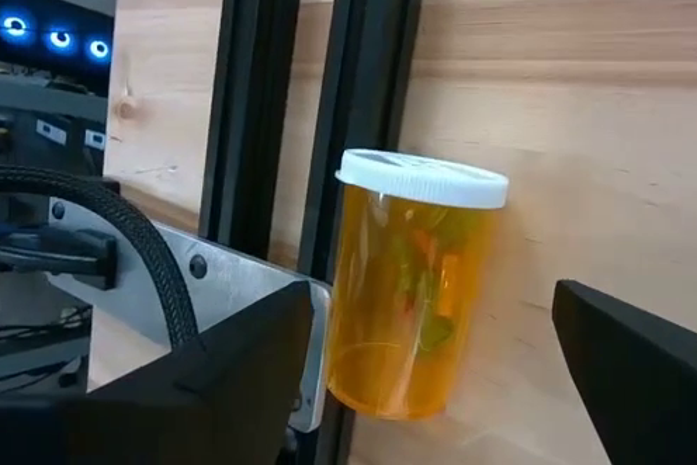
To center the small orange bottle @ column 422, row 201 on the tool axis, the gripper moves zero centimetres to the left and two centimetres up.
